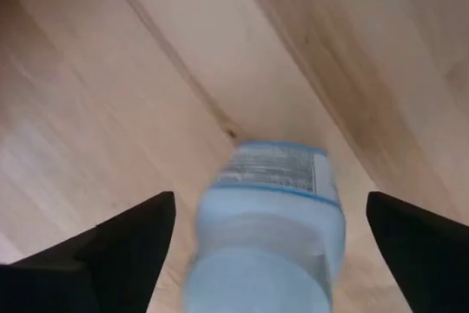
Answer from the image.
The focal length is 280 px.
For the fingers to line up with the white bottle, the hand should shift 0.004 m to the left.
